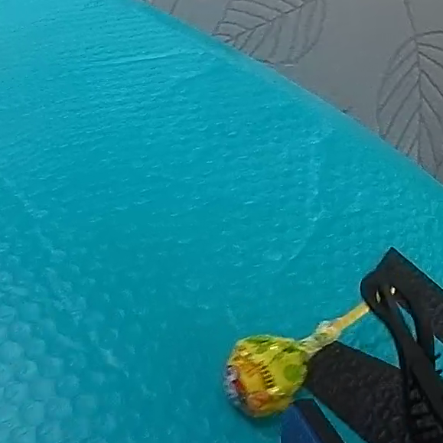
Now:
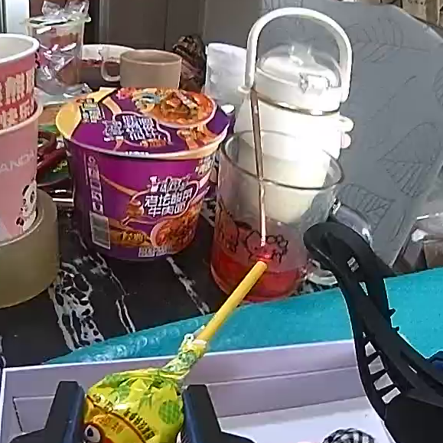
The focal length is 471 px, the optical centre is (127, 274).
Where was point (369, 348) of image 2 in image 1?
moved
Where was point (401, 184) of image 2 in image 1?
out of view
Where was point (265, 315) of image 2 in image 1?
out of view
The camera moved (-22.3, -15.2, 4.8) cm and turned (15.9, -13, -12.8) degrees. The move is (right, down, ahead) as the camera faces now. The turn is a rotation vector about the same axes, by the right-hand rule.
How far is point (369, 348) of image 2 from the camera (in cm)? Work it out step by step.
Match in image 1: it moved, so can't triangulate
Estimated depth ≈ 13.3 cm
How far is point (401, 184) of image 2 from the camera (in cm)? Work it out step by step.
Match in image 1: out of view, so can't triangulate
Estimated depth ≈ 52.7 cm
